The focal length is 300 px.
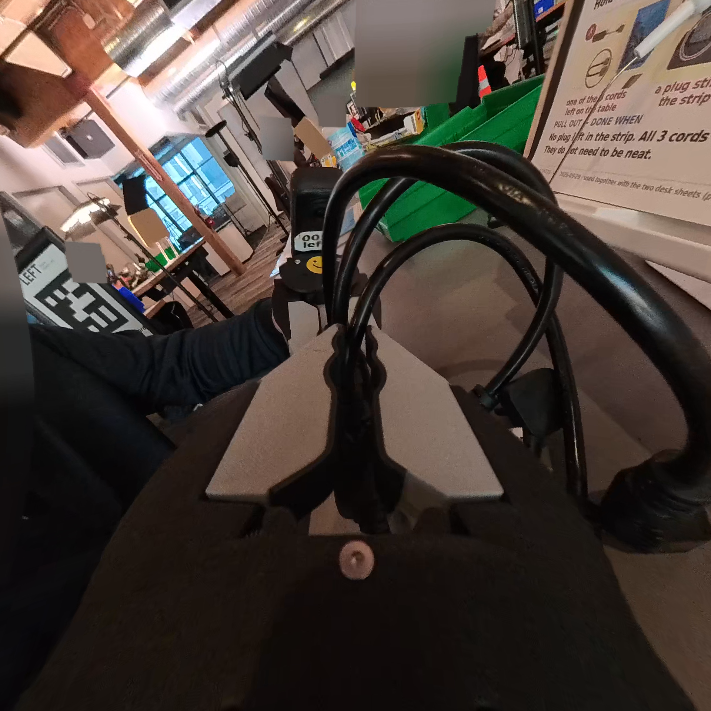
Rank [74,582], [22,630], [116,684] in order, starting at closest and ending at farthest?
1. [116,684]
2. [22,630]
3. [74,582]

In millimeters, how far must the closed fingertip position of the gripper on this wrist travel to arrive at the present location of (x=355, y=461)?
71

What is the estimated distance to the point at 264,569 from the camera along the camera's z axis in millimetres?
48

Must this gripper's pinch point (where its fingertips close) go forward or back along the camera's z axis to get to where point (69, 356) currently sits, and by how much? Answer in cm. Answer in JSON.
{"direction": "forward", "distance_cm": 22.6}

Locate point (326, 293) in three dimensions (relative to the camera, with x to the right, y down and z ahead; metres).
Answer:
(-0.015, -0.033, 0.156)

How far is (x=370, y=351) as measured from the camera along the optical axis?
12.2 centimetres

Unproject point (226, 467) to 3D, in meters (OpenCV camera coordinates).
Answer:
(-0.030, 0.026, 0.069)

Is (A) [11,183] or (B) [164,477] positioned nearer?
(B) [164,477]

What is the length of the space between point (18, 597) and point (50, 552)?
1.30 inches

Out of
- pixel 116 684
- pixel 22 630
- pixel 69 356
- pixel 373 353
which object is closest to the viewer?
pixel 116 684

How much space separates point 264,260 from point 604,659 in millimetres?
5289

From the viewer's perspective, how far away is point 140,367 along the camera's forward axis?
42.3 centimetres

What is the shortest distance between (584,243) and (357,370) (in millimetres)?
97

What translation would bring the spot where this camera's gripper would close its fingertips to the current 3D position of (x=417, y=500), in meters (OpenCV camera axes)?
(0.015, 0.047, -0.085)

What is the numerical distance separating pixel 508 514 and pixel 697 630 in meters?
0.129

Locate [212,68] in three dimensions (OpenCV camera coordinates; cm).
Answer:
(-224.0, -447.8, 465.7)

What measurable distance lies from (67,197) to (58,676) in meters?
6.164

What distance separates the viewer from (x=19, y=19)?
293.3cm

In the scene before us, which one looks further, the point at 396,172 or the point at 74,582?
the point at 74,582

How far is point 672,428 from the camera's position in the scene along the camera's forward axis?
0.156 m

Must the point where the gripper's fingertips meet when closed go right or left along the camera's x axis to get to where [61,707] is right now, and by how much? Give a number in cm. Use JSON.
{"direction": "left", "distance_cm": 3.6}

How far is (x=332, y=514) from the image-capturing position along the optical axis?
0.221 meters

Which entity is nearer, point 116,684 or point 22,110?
point 116,684

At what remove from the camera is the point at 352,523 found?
20.9cm

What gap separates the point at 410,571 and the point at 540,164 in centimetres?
26.9

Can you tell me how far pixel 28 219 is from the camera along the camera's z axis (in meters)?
3.589

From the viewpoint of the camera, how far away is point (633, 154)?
0.149 meters
